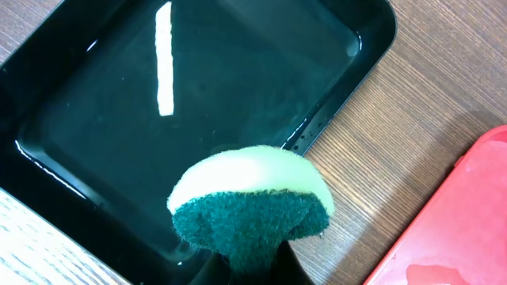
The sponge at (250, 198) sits 4 centimetres from the gripper's fingertips.
